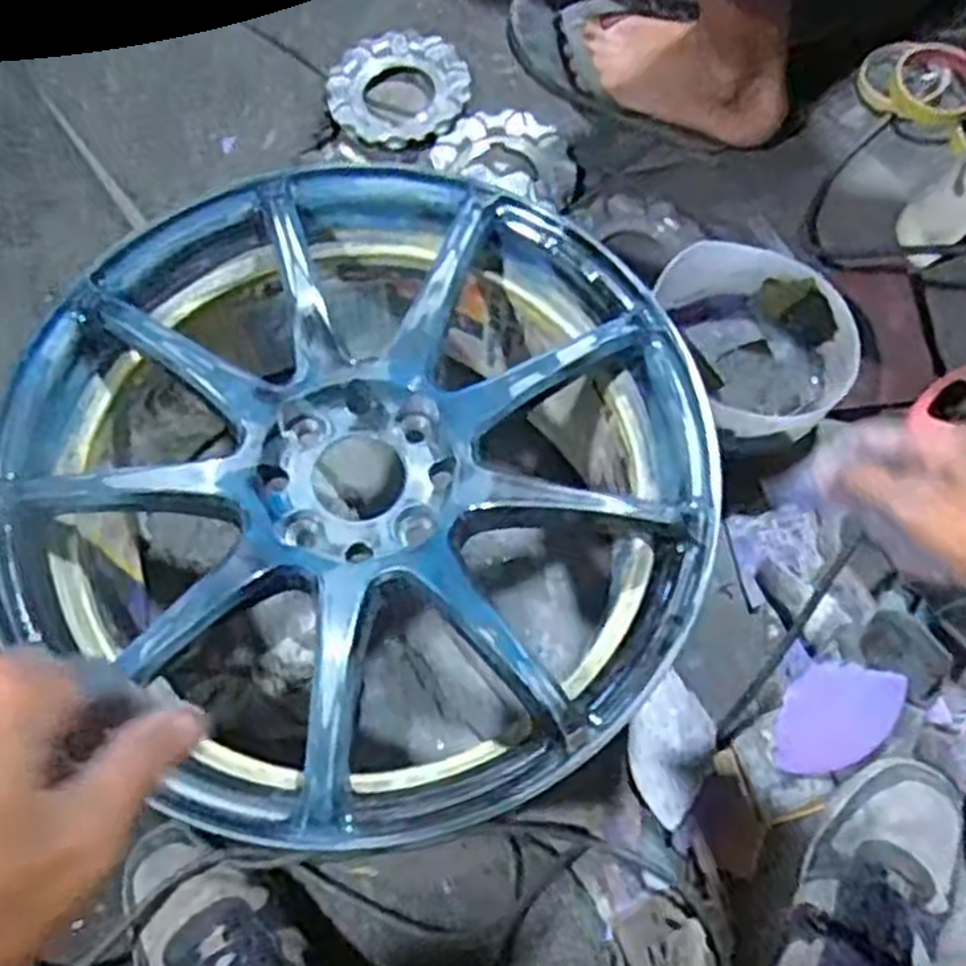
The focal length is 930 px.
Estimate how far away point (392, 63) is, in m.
0.88
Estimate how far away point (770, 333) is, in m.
0.71
